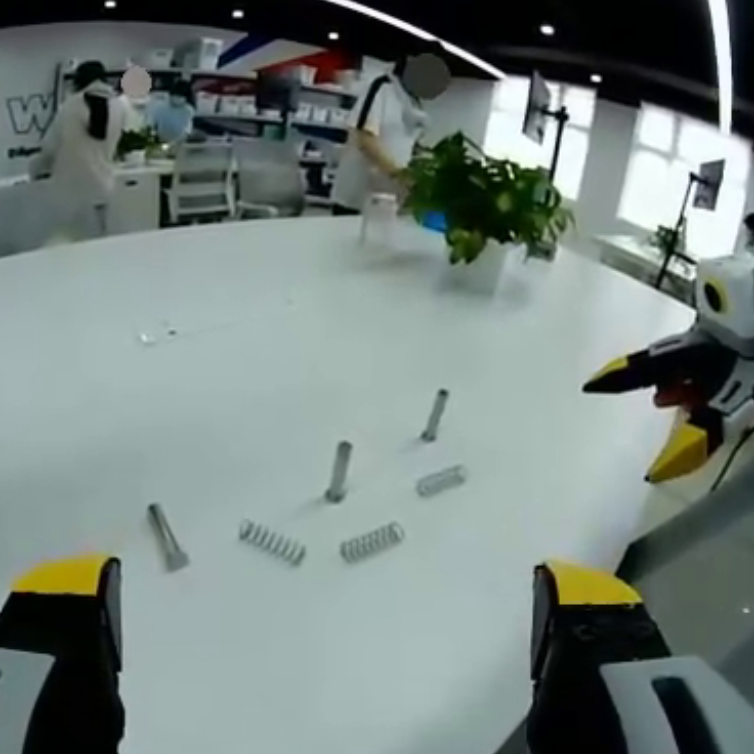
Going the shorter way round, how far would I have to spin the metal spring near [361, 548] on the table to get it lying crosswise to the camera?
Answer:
33°
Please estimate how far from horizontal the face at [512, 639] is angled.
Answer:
0°
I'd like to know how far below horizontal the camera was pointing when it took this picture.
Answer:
30°
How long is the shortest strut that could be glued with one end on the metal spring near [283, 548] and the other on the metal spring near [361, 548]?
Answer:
3 cm
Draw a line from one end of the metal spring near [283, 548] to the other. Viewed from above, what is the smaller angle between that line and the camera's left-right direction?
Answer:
19°
